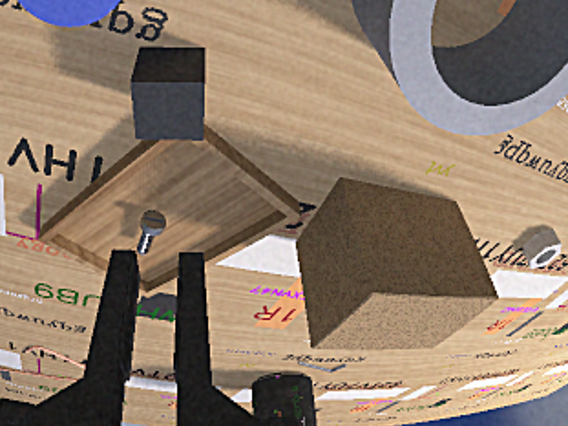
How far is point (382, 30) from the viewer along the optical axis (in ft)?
0.45

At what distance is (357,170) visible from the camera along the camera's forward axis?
246 mm

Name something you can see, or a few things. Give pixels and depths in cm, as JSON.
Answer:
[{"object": "bolt", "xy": [150, 229], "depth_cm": 23.5}, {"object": "box", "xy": [389, 269], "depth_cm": 21.3}, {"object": "tray", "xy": [181, 198], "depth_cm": 24.0}, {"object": "cube", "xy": [168, 94], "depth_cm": 15.7}]

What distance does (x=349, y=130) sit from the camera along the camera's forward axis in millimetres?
223

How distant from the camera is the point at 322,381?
0.54 meters

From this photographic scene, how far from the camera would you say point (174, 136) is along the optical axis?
17.4 centimetres

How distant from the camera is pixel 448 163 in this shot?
0.25 meters

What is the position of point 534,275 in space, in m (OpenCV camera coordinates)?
(0.264, 0.072, 0.404)

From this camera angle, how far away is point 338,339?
0.23m

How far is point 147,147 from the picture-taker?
201 millimetres
